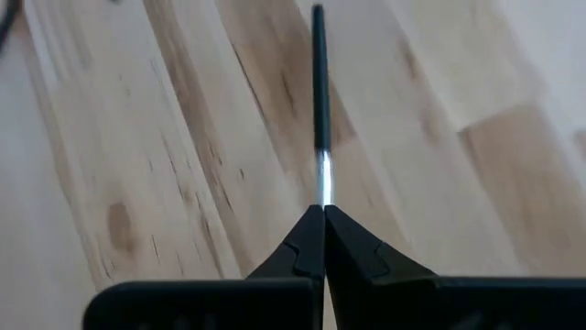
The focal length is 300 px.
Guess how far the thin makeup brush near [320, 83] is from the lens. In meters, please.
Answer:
0.158
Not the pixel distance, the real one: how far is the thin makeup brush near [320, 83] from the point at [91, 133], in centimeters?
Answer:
15.1
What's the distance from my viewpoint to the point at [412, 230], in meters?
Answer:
0.143
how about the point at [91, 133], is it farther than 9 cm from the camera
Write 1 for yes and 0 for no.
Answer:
1
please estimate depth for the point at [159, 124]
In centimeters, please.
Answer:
17.9
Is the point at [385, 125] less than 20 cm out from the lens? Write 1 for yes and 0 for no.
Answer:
1
